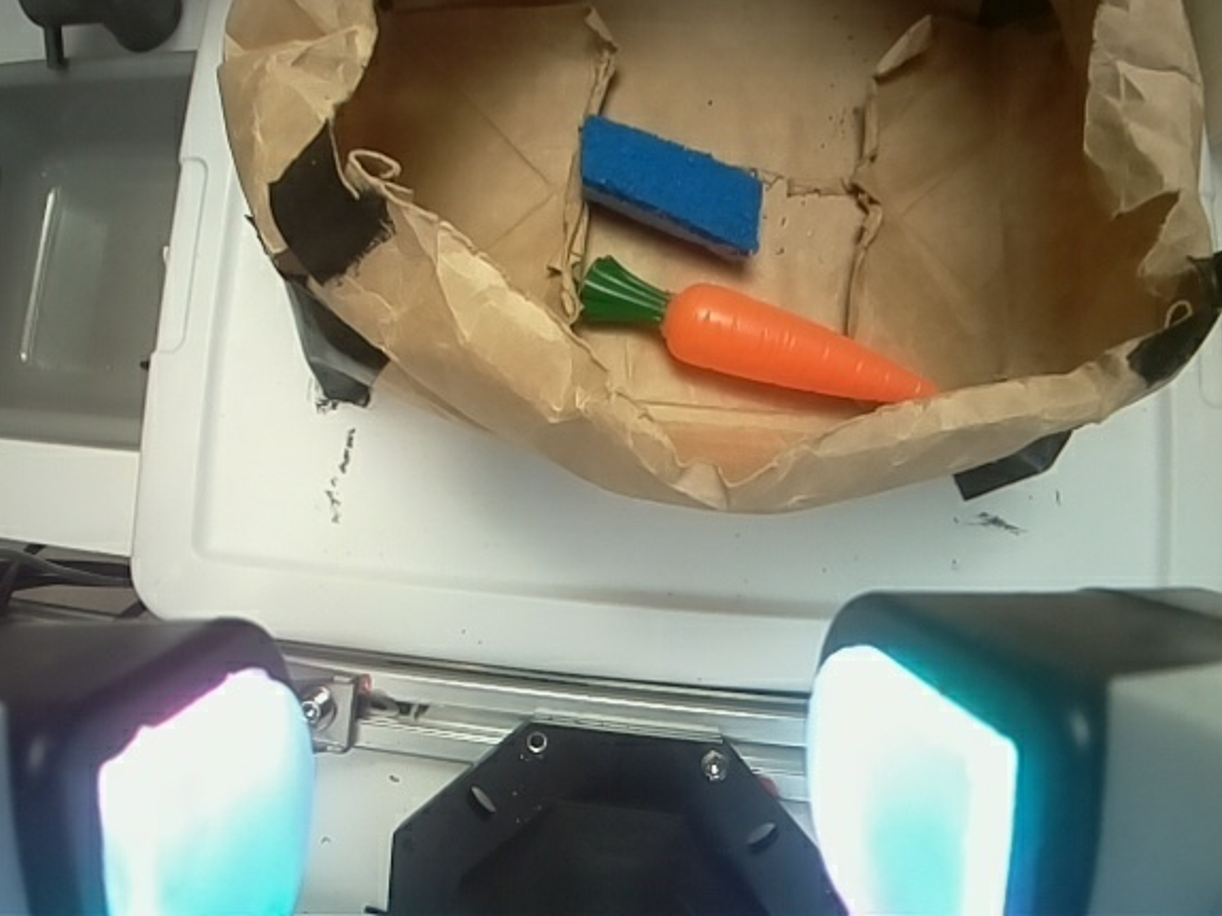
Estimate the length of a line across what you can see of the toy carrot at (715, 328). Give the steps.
Actual size ≈ 12.8 cm
Edges: (582, 293), (936, 386)
Size in the image = √((936 - 582)² + (386 - 293)²) = 366 px
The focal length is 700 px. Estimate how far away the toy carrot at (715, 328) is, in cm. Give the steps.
Distance from the camera = focal length × actual size / size in the image = 700 × 12.8 / 366 = 24.5 cm
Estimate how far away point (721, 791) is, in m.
0.222
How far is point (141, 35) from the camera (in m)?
0.310
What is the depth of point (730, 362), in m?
0.239
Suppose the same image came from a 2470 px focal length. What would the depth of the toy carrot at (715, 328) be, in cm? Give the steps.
Distance from the camera = focal length × actual size / size in the image = 2470 × 12.8 / 366 = 86.4 cm
